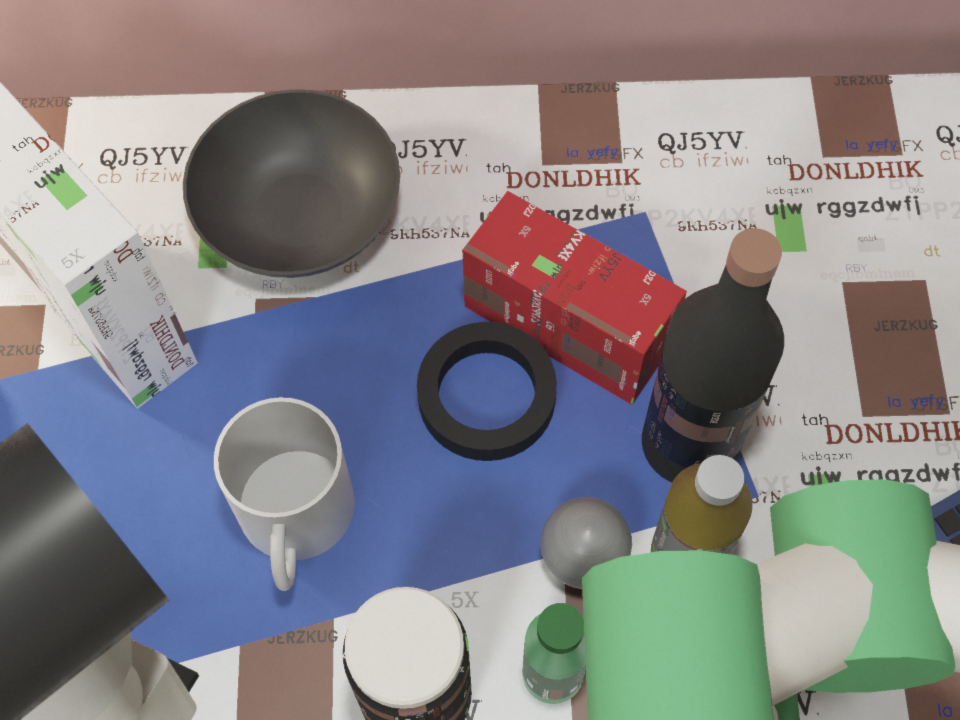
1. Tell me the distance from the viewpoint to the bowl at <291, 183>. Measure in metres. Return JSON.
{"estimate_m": 1.189}
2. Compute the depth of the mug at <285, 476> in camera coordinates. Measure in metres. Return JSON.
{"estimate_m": 1.077}
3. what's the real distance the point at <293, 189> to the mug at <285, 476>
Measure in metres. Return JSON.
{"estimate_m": 0.258}
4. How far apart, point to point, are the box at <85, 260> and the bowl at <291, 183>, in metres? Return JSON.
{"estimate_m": 0.295}
